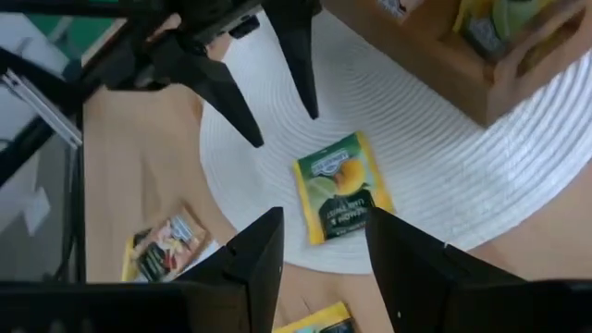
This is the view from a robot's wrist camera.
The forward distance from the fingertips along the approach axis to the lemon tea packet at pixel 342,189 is 11.4 cm.
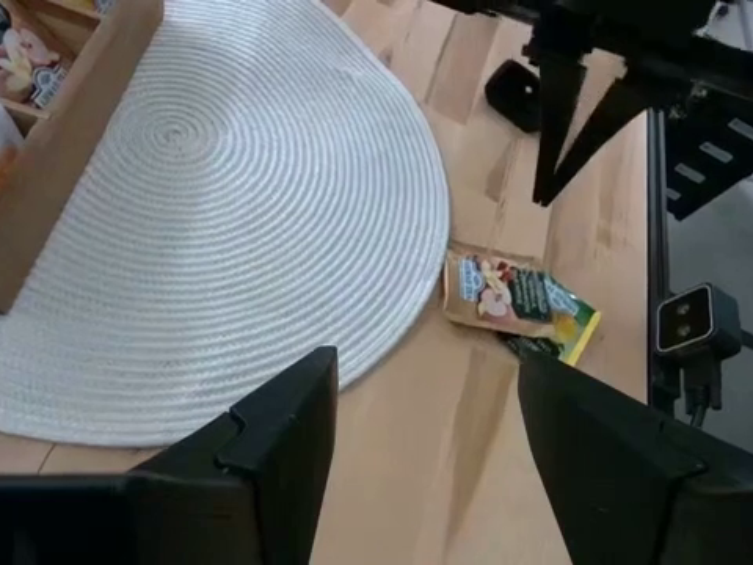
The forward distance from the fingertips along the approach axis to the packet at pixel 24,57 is 19.6 cm.
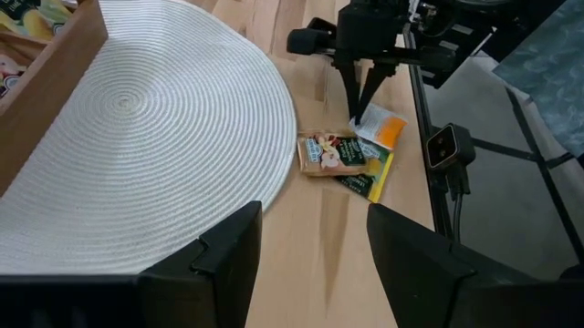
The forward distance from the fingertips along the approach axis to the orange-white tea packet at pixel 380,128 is 27.6 cm.
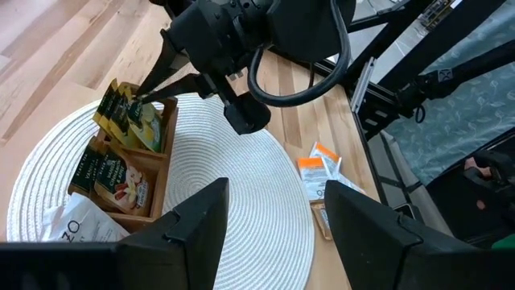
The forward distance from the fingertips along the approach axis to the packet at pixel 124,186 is 13.5 cm.
